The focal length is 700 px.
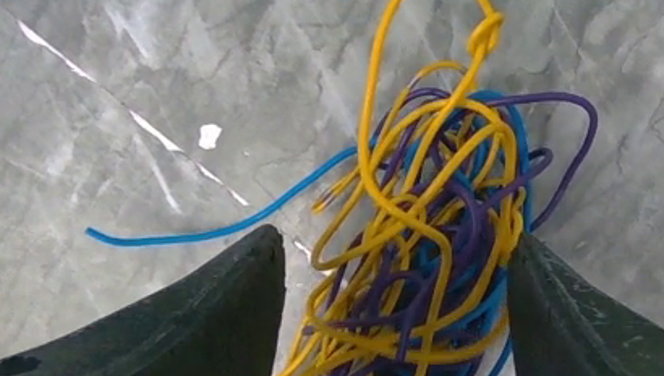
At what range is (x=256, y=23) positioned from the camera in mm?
193

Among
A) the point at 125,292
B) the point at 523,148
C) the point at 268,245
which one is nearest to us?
the point at 268,245

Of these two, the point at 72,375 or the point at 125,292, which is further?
the point at 125,292

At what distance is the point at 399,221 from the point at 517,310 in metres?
0.030

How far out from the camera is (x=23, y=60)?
205mm

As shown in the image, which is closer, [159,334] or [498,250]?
[159,334]

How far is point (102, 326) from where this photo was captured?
0.098 m

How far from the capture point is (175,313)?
0.327 ft

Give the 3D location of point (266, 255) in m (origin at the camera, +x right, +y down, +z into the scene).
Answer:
(-0.012, 0.012, 0.134)

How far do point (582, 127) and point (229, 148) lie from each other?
9.6 centimetres

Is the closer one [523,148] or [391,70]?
[523,148]

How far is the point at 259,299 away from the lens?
13.0 centimetres

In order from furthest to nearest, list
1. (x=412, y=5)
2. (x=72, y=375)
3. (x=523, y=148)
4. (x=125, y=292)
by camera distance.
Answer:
(x=125, y=292) > (x=412, y=5) > (x=523, y=148) > (x=72, y=375)

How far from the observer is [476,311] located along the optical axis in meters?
0.146

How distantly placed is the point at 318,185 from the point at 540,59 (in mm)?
69

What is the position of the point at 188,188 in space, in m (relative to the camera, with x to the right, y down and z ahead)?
(-0.039, 0.000, 0.200)

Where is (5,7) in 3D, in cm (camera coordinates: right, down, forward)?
(-8.9, -5.0, 20.4)

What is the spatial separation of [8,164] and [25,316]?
0.043m

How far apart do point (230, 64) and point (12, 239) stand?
0.080 metres

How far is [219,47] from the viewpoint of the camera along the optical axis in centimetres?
19.5

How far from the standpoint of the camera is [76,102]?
0.203m

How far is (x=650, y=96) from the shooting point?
0.581 feet
